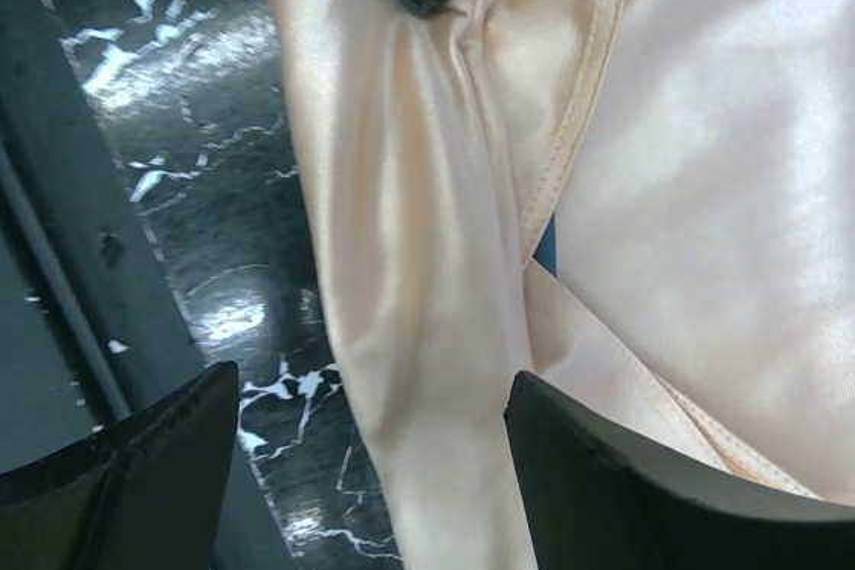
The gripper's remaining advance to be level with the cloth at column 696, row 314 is 4.3 cm.
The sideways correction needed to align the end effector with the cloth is 11.0 cm to the right.
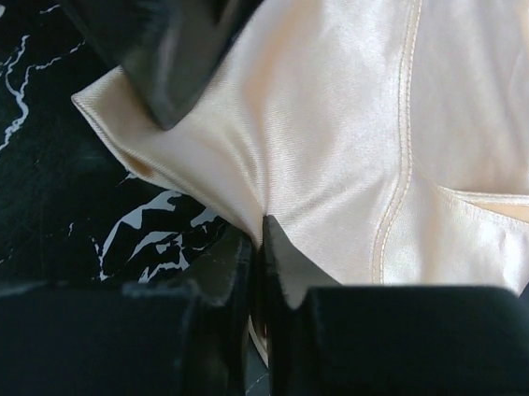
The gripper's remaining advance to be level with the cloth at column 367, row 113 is 6.2 cm.
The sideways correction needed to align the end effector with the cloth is 5.6 cm to the right.
